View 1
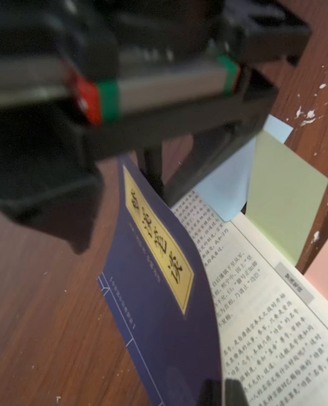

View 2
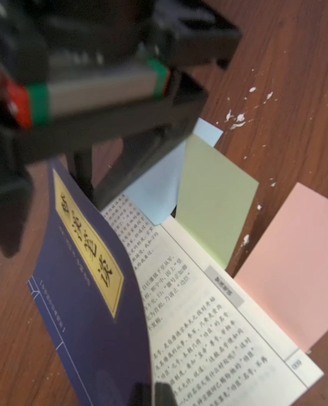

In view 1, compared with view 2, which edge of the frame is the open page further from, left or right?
left

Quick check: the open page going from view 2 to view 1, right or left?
right

